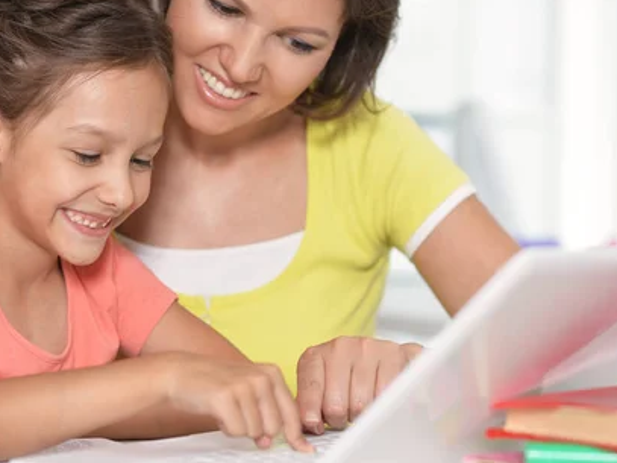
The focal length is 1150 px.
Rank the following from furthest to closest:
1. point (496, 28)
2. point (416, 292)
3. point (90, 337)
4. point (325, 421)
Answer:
1. point (496, 28)
2. point (416, 292)
3. point (90, 337)
4. point (325, 421)

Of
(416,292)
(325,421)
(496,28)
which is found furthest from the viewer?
(496,28)

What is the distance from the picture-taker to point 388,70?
4.00m

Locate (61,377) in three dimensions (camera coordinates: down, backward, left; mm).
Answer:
(119, -929, 201)

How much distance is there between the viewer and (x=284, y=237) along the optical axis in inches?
64.7

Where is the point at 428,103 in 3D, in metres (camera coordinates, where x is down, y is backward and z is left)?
(-0.45, -4.08, -0.42)

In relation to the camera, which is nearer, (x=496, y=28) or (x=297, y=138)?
(x=297, y=138)

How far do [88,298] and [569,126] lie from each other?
331 centimetres

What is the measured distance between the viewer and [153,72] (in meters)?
1.22

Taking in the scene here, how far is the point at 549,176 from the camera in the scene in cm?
440

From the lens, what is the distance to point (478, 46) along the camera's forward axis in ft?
13.6

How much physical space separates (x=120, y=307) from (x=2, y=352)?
0.21 m

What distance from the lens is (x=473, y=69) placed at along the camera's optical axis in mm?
4144

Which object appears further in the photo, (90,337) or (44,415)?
(90,337)

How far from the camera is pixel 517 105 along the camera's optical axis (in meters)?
4.32

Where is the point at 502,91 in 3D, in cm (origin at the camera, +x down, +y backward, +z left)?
(-52, -428, -72)

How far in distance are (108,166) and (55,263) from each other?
204mm

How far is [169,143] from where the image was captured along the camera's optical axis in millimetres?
1683

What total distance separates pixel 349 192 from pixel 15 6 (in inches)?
23.2

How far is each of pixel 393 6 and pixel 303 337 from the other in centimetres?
47

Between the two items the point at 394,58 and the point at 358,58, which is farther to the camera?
the point at 394,58

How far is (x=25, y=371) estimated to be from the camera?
121cm

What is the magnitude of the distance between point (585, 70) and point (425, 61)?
70 centimetres
